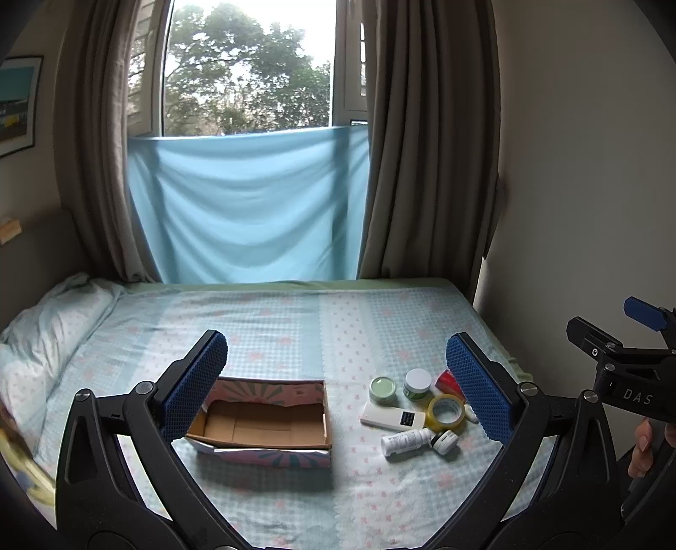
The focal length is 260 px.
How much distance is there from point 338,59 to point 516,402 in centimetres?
92.3

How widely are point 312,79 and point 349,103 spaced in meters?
0.15

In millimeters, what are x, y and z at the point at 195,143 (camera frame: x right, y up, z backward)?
(-448, 429, -689)

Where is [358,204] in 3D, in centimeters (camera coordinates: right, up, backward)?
(9.2, 23.6, -84.8)

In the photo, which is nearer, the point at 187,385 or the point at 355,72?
the point at 187,385

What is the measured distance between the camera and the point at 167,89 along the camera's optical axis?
592 millimetres

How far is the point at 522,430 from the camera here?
5.1 cm

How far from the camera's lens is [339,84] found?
670mm

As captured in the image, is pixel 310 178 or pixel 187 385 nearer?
pixel 187 385

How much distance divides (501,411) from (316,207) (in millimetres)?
822

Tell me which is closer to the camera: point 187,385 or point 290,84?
point 187,385

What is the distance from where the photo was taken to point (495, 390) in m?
0.07

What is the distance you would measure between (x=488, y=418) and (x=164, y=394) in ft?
0.39

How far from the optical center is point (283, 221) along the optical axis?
84.5 centimetres

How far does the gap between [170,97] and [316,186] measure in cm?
63.6

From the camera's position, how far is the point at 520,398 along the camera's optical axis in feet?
0.21

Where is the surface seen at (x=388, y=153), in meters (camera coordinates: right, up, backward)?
(0.166, 0.352, -0.688)

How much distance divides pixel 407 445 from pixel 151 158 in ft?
3.62

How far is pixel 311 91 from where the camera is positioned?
69.0 cm

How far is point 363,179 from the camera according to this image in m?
0.81

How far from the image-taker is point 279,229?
85.4cm
